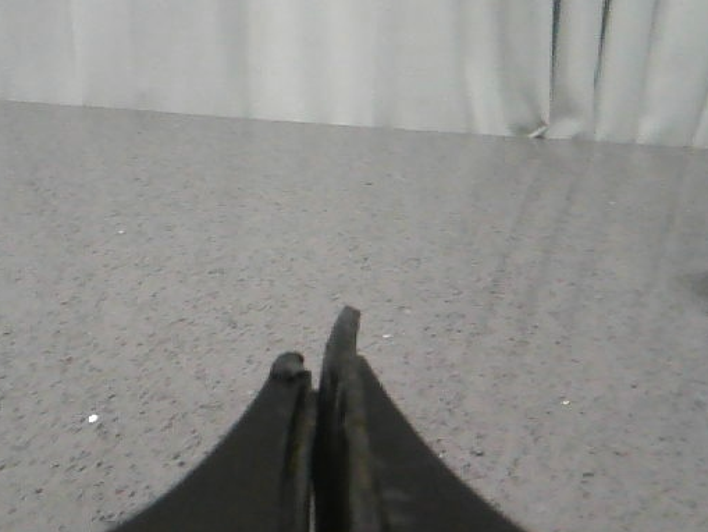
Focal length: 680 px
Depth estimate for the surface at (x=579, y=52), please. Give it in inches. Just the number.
29.6

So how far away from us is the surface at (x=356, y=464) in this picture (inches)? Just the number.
3.3

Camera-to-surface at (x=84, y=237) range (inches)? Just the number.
18.2

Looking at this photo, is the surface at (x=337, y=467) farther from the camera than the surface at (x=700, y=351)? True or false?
False.

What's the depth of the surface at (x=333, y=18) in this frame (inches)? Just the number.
28.4

